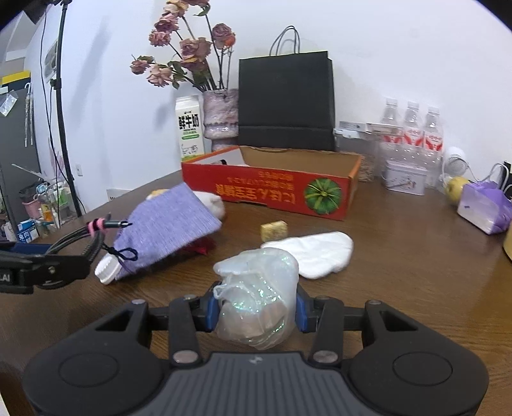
> For a person standing where the camera is and facing the same way, which hand, right or left, is nearer to the purple pouch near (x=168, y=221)?
A) left B) right
A
> Would you be wrong to say the purple pouch is in neither the centre nor the left of the picture?
A) no B) yes
B
